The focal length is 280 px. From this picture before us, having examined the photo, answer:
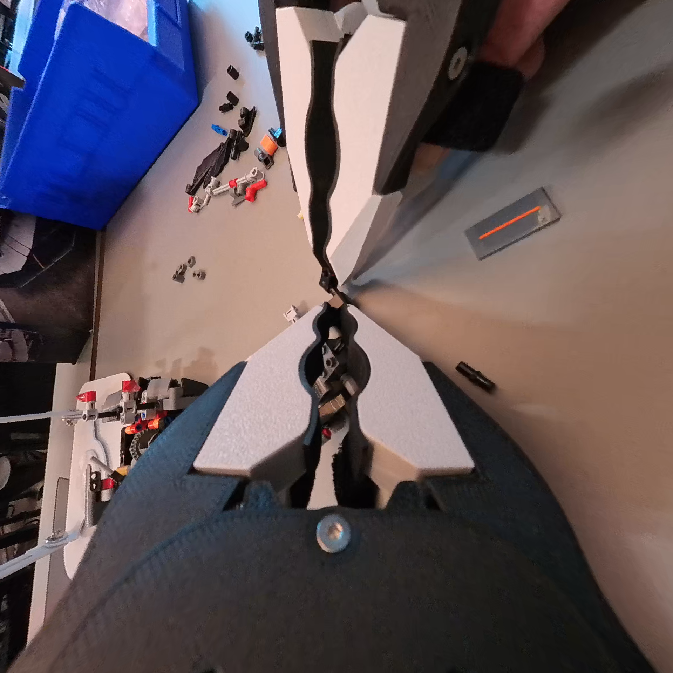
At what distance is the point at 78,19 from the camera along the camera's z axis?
21.6 cm

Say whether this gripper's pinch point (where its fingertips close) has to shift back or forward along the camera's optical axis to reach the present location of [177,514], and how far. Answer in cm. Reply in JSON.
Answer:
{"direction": "back", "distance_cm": 9.6}

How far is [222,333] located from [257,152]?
0.479 feet

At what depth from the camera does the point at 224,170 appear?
0.846ft

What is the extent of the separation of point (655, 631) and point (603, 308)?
0.340 ft

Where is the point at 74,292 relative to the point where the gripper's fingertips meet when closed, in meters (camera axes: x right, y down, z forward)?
(-0.365, -0.045, 0.241)

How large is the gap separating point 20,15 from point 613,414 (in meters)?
2.89

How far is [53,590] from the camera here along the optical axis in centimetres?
36.5

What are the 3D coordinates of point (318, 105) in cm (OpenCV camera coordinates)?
(-0.7, -8.5, 10.4)

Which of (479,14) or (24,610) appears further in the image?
(24,610)

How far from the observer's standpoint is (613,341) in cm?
10.2

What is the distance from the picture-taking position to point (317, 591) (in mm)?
43

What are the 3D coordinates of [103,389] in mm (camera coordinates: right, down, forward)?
(-281, 65, 341)

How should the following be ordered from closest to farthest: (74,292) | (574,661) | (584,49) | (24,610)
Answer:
1. (574,661)
2. (584,49)
3. (74,292)
4. (24,610)

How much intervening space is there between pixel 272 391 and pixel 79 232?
52.2 centimetres

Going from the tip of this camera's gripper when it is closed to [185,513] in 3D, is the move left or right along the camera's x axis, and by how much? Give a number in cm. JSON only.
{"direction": "left", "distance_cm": 3.0}

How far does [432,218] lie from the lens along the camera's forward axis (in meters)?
0.14

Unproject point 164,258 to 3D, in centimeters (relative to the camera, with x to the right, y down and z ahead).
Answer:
(-18.5, -8.4, 30.4)

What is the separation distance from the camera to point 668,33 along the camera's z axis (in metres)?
0.10

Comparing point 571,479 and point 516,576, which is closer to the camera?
point 516,576

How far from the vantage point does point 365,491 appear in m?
0.14

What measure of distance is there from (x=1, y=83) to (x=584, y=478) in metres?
0.75

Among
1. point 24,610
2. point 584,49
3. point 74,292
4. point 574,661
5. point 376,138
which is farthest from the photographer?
point 24,610

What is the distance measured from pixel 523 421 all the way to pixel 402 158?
108 mm

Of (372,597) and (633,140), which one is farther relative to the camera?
(633,140)

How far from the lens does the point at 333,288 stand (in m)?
0.16

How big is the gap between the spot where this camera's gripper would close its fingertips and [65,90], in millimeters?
338
